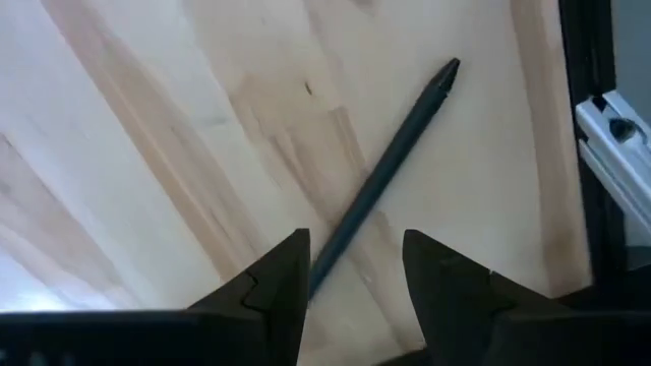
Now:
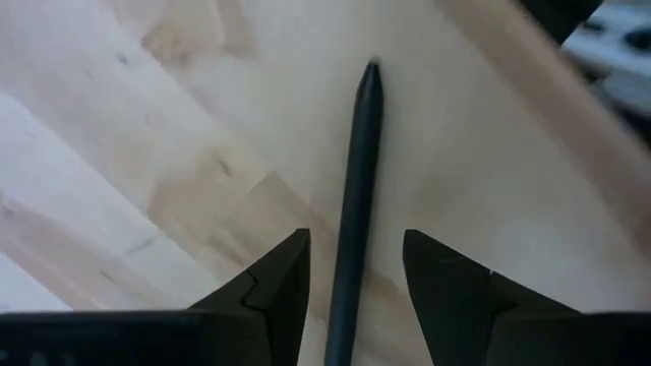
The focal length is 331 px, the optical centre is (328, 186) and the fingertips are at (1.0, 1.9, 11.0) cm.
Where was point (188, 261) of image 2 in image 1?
[247, 148]
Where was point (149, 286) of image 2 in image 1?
[211, 158]
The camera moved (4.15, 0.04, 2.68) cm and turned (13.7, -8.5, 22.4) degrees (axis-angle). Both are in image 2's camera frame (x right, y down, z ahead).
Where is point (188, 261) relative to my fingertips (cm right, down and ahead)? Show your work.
Same point in image 1: (247, 148)
Lens distortion: small
With the camera's turn undone = (247, 148) rotated by (-13.7, 8.5, -22.4) degrees = (303, 250)
Parallax in x = 303 - 188 = 115 px
Pixels from centre = 303 - 328 = -25 px
Depth = (focal length * move right - pixels from centre * move ahead) / parallax = (331 * 4.15 - (-25) * 2.68) / 115 = (1373.65 - (-67)) / 115 = 1440.65 / 115 = 12.5 cm
Right of the camera = (x - centre x) * depth / focal length = (188 - 328) * 12.5 / 331 = -5.3 cm
Down from the camera = (y - centre y) * depth / focal length = (261 - 186) * 12.5 / 331 = 2.8 cm
From the fingertips = (right, down, depth) - fingertips = (-5.3, 2.8, 12.5) - (1.0, 1.9, 11.0) = (-6.3, 0.9, 1.5) cm
If I closed now, would that point be between the fingertips? no
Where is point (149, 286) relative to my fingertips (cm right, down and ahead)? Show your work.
Same point in image 1: (211, 158)
Lens distortion: small
With the camera's turn undone = (211, 158) rotated by (-13.7, 8.5, -22.4) degrees = (274, 272)
Parallax in x = 274 - 149 = 125 px
Pixels from centre = 274 - 328 = -54 px
Depth = (focal length * move right - pixels from centre * move ahead) / parallax = (331 * 4.15 - (-54) * 2.68) / 125 = (1373.65 - (-144.72)) / 125 = 1518.37 / 125 = 12.1 cm
Right of the camera = (x - centre x) * depth / focal length = (149 - 328) * 12.1 / 331 = -6.5 cm
Down from the camera = (y - centre y) * depth / focal length = (286 - 186) * 12.1 / 331 = 3.7 cm
From the fingertips = (right, down, depth) - fingertips = (-6.5, 3.7, 12.1) - (1.0, 1.9, 11.0) = (-7.5, 1.8, 1.1) cm
If I closed now, would that point be between the fingertips? no
